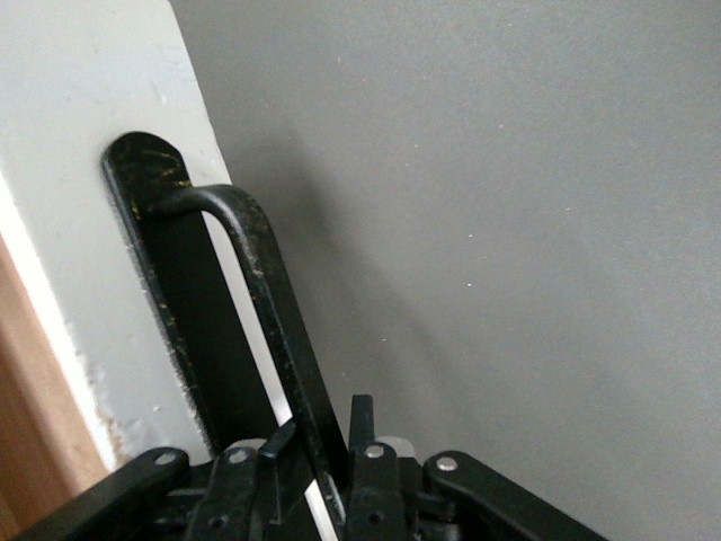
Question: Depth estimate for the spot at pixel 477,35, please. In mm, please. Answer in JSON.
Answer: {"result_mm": 243}

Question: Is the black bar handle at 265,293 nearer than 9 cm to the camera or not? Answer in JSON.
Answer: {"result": false}

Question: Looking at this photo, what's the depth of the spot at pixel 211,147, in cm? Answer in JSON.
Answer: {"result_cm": 18.6}

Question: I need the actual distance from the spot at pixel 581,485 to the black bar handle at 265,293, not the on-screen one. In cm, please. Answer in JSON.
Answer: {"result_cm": 28.0}

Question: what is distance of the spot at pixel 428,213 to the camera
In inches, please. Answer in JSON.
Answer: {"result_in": 10.9}

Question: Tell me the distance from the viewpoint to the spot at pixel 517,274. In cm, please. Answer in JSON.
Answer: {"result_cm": 27.2}

